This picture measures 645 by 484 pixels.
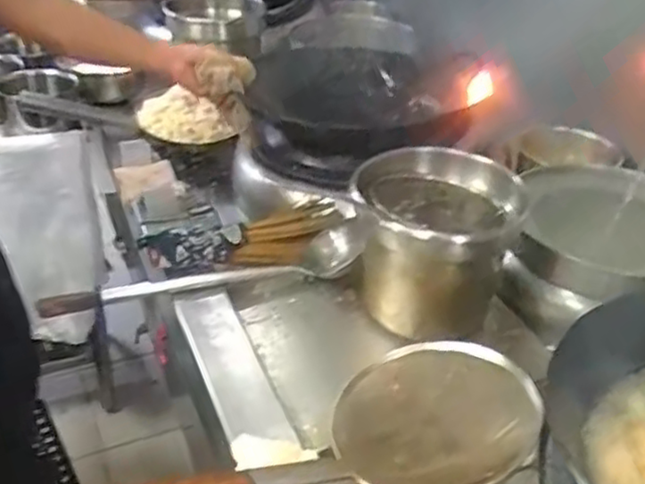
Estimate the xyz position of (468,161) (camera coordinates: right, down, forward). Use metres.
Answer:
(0.209, -0.115, 0.996)

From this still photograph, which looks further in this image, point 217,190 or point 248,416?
point 217,190

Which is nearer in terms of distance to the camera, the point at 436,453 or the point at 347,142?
the point at 436,453

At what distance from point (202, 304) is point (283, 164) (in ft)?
1.26

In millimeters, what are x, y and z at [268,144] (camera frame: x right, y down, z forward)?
(-100, -181, 1311)

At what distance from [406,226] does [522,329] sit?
28.9cm

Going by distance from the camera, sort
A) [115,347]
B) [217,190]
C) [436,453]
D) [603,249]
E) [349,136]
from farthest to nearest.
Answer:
[115,347], [217,190], [349,136], [603,249], [436,453]

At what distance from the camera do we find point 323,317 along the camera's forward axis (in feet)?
3.39

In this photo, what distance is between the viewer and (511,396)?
2.784ft

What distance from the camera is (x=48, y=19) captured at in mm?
1115

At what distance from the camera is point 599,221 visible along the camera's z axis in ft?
3.52

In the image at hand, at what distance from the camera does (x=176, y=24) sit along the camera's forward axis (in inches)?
63.52

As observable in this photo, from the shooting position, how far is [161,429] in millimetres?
1873

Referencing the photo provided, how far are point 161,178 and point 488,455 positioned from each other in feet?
2.50

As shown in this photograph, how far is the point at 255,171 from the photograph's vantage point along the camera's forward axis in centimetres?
134.5

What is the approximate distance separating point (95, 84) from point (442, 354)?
3.570ft

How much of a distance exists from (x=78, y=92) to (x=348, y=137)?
2.281 feet

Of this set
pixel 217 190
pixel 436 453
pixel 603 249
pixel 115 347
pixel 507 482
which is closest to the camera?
pixel 507 482

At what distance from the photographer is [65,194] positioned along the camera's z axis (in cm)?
146.5

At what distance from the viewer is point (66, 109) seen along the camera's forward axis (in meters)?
1.43

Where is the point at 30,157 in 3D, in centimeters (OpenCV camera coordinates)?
(-57.3, -16.6, 141.3)

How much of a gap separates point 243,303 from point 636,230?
601mm
